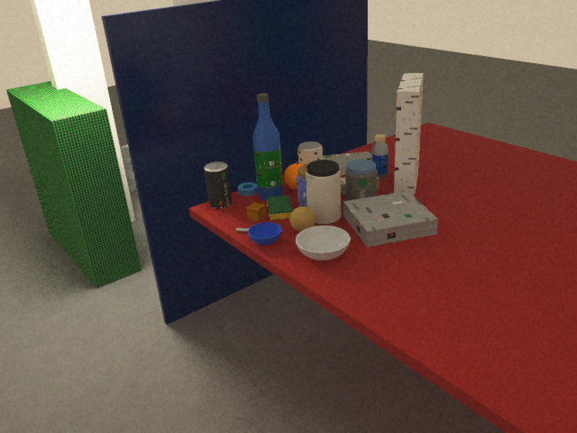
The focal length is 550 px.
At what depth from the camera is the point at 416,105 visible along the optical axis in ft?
4.639

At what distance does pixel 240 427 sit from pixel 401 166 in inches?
35.79

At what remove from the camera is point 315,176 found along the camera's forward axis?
138.9cm

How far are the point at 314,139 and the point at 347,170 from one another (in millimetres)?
785

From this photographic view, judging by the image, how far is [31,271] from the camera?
2.532 meters

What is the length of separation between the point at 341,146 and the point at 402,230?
43.13 inches

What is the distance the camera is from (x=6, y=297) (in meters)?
2.354

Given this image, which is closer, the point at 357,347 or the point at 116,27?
the point at 116,27

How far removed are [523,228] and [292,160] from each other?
1.067 m

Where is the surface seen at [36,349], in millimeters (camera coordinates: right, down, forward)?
(-931, 491, 2035)

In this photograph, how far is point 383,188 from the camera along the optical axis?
1.629 m

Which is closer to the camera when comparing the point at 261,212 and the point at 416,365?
the point at 416,365

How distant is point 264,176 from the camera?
5.142 ft

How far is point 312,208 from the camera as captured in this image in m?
1.436

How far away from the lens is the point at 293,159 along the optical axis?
2234mm

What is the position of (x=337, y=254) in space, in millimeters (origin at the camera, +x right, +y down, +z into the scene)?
(113, 88, 1262)

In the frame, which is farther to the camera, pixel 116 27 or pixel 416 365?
pixel 116 27
